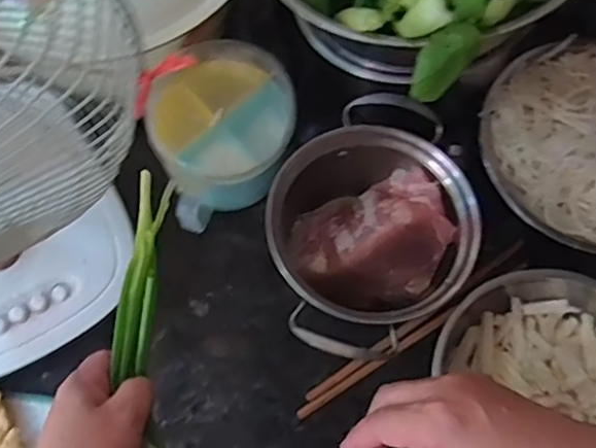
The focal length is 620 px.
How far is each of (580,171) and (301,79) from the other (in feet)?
0.922

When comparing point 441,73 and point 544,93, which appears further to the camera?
point 544,93

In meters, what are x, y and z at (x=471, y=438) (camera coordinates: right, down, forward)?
(0.087, 0.108, 0.328)

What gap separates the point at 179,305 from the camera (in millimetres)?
540

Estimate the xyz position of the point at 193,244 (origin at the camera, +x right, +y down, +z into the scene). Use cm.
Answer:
(-9.4, 1.8, 54.9)

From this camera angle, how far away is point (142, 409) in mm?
381

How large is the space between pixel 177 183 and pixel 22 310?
0.534ft

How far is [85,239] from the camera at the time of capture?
502 mm

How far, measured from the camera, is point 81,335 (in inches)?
20.29

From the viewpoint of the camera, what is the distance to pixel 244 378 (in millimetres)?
531

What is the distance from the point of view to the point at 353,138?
50.0 cm

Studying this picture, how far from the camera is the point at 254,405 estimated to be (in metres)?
0.525

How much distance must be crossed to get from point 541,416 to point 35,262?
1.227ft

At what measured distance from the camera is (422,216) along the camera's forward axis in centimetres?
50.0

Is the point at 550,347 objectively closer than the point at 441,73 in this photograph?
No

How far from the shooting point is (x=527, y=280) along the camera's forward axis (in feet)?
1.688

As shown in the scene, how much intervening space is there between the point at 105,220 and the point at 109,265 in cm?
3.7

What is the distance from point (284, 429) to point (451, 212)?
8.81 inches

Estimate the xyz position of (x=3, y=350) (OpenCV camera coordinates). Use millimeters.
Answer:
(-241, 104, 491)

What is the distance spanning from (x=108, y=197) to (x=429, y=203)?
26.3cm

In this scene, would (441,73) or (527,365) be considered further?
(527,365)
